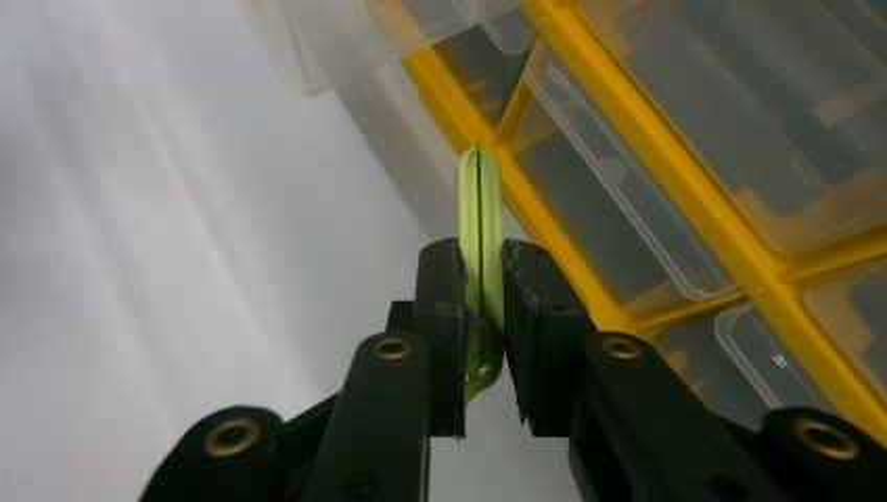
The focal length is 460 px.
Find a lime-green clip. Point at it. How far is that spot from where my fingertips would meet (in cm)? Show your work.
Where the fingertips would meet: at (478, 277), depth ~ 11.2 cm
Lime-green clip: at (478, 166), depth ~ 8.7 cm
Ahead = object depth - fingertip depth = 8.7 - 11.2 = -2.5 cm
Right of the fingertips ~ -0.2 cm
Down from the fingertips ~ -2.3 cm
Straight-line distance = sqrt(ahead**2 + right**2 + down**2) = sqrt((-2.5)**2 + (-0.2)**2 + (-2.3)**2) = 3.4 cm
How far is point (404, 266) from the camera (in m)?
0.252
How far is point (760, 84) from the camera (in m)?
0.126
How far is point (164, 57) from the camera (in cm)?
27.7
